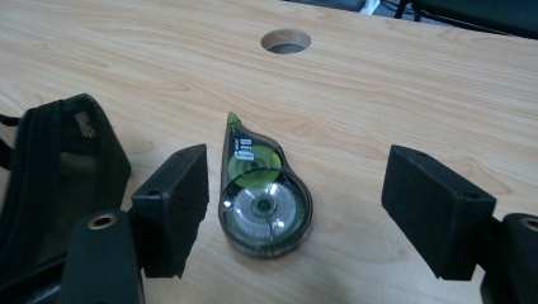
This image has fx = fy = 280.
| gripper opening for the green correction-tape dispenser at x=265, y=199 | 0.048 m |
